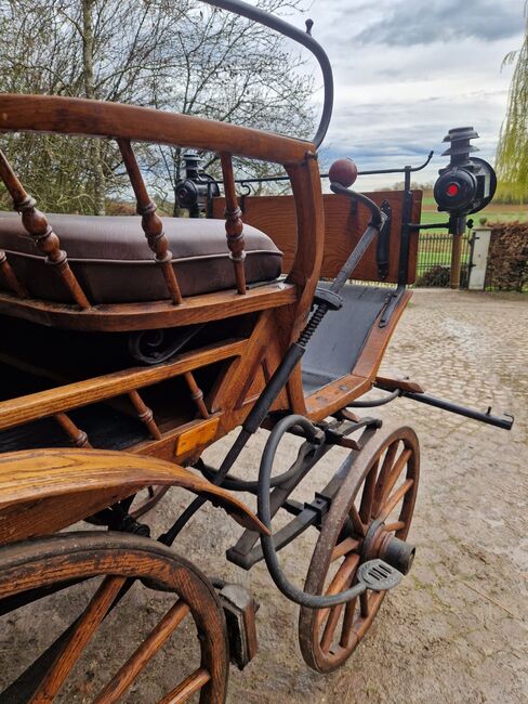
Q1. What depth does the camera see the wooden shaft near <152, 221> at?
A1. Estimated at 1.20 meters.

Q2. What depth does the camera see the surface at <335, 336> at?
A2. Estimated at 2.44 meters.

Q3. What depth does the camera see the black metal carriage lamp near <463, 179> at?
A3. Estimated at 2.05 meters.

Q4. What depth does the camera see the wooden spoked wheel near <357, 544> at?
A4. Estimated at 1.94 meters.

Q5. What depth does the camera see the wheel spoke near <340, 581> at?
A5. Estimated at 1.85 meters.

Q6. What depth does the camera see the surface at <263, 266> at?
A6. Estimated at 1.57 meters.

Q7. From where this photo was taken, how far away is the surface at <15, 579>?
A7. I'd say 1.05 meters.

